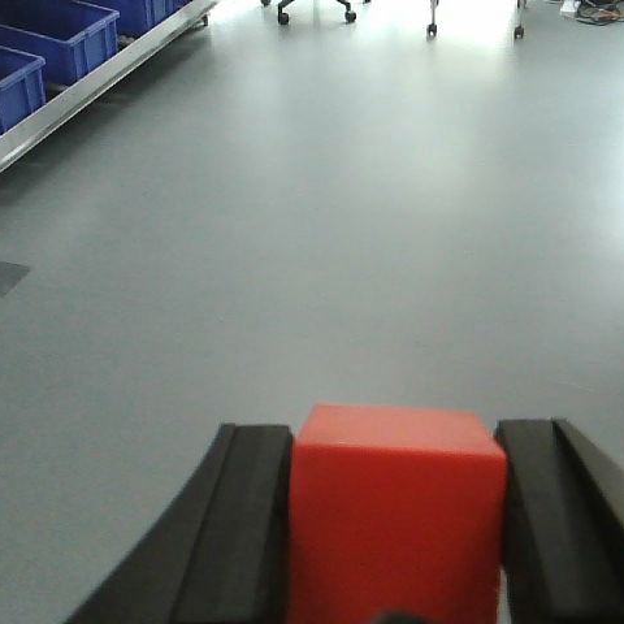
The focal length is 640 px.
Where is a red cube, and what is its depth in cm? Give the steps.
Location: (398, 486)
Endpoints: (289, 514), (501, 518)
Size in the image = √((501 - 289)² + (518 - 514)²) = 212 px
Actual size ≈ 3.3 cm
Depth = focal length × actual size / size in the image = 640 × 3.3 / 212 = 10.0 cm
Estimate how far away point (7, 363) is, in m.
1.560
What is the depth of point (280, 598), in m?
0.092
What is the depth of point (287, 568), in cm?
10.1
